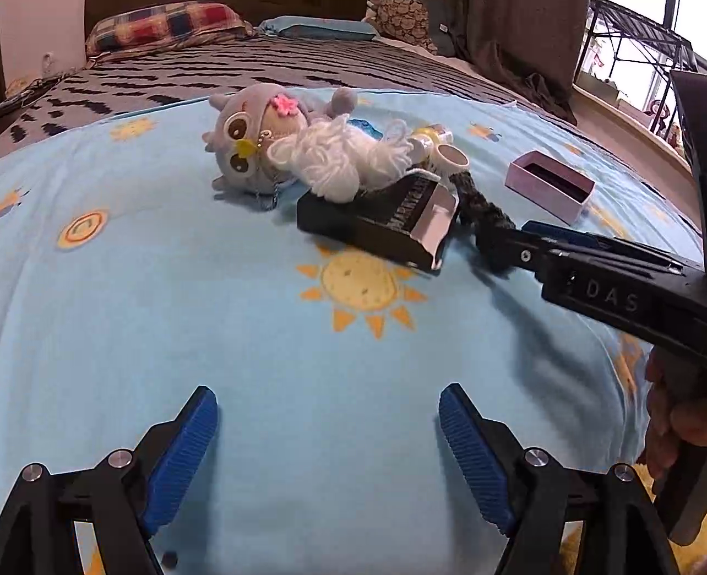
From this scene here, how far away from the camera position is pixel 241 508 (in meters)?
0.09

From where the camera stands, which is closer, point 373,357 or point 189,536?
point 189,536

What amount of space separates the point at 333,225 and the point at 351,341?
73 millimetres

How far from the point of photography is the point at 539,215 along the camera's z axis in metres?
0.25

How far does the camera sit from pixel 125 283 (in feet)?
0.49

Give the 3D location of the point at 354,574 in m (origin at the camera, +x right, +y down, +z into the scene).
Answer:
(0.002, 0.096, 0.083)

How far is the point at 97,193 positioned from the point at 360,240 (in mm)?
214

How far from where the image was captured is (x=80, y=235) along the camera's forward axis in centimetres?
17.0

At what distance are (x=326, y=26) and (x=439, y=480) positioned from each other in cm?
166.7

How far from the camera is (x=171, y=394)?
0.12m

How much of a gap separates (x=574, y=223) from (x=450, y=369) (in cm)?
20.8

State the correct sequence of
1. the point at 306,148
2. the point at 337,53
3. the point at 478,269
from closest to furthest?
the point at 306,148, the point at 478,269, the point at 337,53

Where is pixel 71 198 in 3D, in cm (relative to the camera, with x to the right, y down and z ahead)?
(-23.0, -7.8, 20.1)

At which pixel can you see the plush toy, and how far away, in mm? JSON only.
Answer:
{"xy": [253, 139], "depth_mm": 186}

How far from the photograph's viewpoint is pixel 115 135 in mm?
297

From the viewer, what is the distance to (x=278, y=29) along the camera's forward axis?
113.7 cm

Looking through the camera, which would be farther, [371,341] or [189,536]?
[371,341]

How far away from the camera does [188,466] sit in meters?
0.08

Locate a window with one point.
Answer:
(633, 57)
